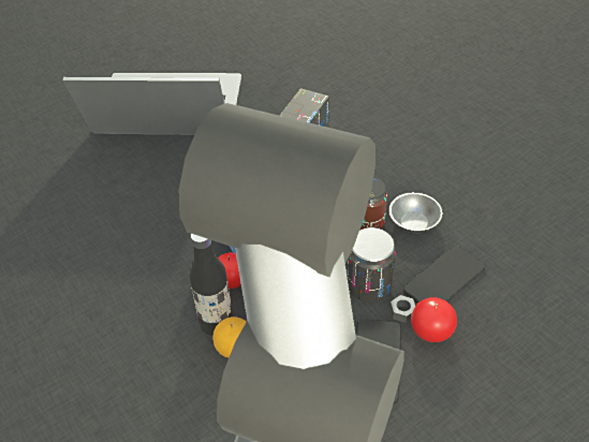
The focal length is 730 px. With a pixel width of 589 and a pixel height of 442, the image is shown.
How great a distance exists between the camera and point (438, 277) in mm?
1318

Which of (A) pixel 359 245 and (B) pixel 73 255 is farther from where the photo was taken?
(B) pixel 73 255

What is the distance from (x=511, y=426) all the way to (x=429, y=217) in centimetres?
43.4

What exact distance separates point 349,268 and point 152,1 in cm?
111.3

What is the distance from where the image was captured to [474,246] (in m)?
1.38

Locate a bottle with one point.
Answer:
(209, 285)

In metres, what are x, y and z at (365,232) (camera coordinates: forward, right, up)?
(1.250, 0.120, -0.019)

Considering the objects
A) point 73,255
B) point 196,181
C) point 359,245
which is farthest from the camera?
point 73,255

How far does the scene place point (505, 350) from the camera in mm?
1224

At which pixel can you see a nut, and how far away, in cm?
[401, 303], 127.9 cm

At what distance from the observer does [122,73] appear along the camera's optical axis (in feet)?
5.76

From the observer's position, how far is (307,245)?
46.2 cm

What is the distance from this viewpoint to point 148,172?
5.036ft

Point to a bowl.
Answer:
[415,212]

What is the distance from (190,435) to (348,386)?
0.72 meters

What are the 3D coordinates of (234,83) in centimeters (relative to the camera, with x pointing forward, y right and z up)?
(171.5, -14.1, 32.4)

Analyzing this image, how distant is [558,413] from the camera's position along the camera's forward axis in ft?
3.76

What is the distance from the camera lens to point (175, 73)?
1.75 metres

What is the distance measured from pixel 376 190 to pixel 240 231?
89.2 centimetres

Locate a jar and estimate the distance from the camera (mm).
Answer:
[371, 265], 1221 mm

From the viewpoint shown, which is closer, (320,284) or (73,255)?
(320,284)
